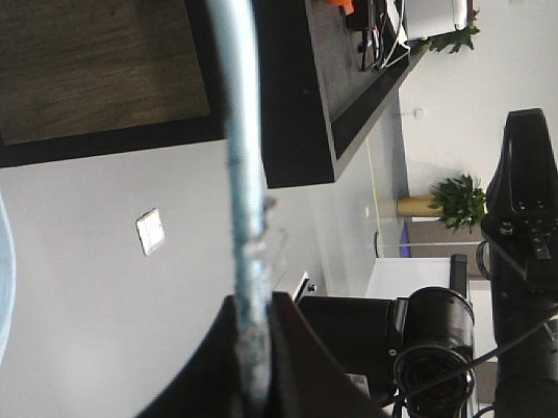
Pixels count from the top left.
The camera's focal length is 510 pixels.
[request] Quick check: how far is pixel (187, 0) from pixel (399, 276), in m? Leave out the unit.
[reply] 2.847
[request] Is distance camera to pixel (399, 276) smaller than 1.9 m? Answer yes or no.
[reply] no
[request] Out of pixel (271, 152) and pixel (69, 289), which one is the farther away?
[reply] pixel (69, 289)
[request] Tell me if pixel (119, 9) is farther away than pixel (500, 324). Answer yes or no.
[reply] yes
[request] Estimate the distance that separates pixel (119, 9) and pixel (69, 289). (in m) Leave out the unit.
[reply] 0.816
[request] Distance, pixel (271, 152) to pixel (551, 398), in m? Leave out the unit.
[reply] 0.458
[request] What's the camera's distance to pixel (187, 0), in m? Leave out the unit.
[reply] 0.728
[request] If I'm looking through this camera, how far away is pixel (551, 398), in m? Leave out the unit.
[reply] 0.381
